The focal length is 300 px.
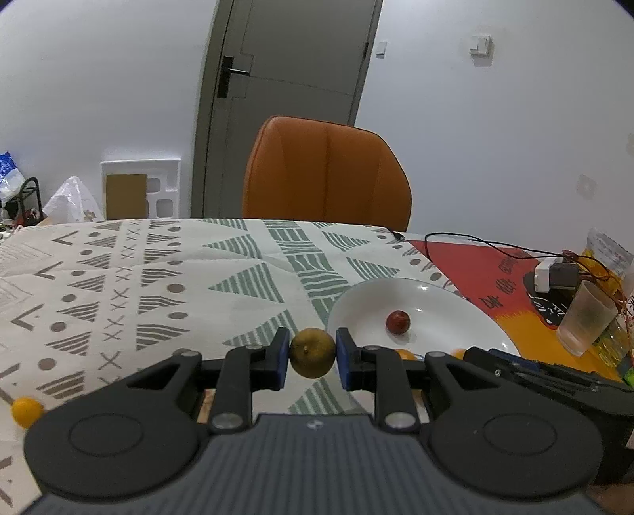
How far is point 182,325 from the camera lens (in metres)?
0.239

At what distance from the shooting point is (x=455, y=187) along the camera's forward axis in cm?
98.0

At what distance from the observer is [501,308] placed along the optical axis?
15.59 inches

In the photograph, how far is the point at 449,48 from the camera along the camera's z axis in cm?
86.2

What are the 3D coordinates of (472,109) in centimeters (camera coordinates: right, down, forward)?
(56.7, -55.7, 84.2)

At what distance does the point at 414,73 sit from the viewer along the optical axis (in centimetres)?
109.1

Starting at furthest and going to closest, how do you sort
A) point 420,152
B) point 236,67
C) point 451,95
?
point 236,67 > point 420,152 > point 451,95

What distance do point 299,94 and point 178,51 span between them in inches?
27.92

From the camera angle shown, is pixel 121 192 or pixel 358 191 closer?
pixel 358 191

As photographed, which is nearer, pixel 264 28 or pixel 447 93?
pixel 447 93

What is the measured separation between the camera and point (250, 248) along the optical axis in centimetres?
37.4

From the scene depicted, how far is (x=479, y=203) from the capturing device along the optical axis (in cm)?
88.6

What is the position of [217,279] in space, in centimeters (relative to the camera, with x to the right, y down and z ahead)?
(-10.6, 1.6, 31.0)

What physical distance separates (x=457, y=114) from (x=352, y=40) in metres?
0.882

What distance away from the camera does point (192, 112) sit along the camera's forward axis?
128.7cm

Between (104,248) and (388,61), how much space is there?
1.548m

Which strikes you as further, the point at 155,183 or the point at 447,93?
the point at 155,183

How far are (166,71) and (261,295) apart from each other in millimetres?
1468

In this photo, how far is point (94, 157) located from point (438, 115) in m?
1.699

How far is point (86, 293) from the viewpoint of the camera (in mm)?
241

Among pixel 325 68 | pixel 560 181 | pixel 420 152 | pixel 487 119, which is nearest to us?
pixel 560 181

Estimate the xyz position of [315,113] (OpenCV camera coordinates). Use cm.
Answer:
(0.3, -85.0, 150.9)

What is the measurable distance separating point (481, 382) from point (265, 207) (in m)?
0.587
